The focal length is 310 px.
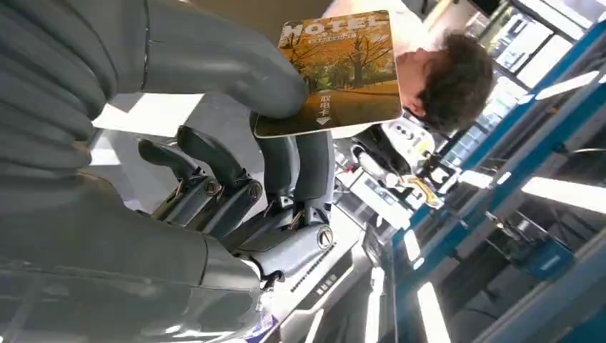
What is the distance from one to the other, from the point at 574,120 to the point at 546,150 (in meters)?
0.462

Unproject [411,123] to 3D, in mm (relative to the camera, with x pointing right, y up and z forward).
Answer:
(723, 342, 2067)

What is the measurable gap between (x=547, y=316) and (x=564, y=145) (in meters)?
2.552

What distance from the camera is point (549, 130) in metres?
3.737

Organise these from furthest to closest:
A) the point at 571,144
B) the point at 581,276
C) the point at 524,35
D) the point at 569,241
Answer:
the point at 524,35, the point at 571,144, the point at 569,241, the point at 581,276

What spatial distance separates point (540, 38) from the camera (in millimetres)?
5080

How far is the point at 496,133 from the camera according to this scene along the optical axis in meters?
5.645

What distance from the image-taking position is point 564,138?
12.138 feet

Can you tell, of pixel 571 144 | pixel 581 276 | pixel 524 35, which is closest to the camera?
pixel 581 276

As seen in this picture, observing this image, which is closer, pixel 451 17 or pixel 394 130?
pixel 394 130

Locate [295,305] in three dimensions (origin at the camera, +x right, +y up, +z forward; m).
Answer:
(-0.175, -2.916, 6.849)

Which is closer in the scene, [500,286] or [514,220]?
[514,220]

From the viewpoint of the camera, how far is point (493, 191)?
3.816 metres

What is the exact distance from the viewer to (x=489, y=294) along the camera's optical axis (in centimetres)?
306.2

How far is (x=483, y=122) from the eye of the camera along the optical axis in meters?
5.841

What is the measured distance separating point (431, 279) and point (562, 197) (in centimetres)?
192.2

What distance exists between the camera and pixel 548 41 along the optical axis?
5.055 meters

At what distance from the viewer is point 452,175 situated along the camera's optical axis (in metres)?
2.034

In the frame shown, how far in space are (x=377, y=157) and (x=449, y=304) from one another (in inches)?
83.76

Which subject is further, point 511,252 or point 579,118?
point 579,118

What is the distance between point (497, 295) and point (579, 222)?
969mm

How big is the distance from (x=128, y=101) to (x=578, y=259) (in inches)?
99.91

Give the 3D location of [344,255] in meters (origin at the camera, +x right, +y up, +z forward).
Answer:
(0.857, -1.709, 6.505)
